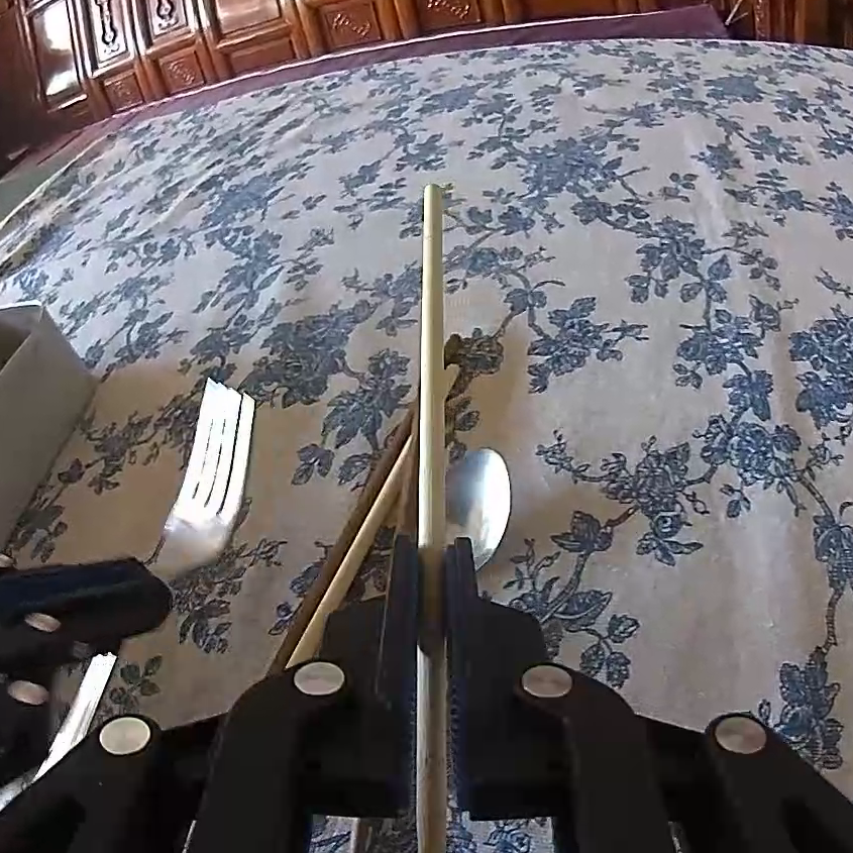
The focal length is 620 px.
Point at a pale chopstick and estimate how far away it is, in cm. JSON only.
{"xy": [431, 405], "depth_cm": 14.8}
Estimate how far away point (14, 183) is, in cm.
76.9
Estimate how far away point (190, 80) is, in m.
1.321
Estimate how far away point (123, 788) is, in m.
0.056
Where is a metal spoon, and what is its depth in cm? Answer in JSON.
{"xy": [475, 488], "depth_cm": 18.8}
